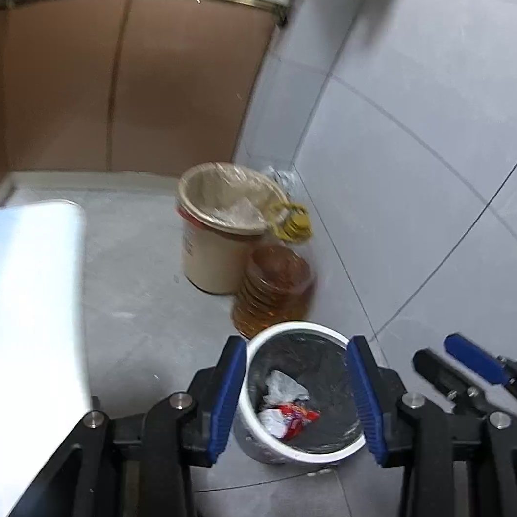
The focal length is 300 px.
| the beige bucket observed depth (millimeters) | 619 |
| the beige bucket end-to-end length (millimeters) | 337 |
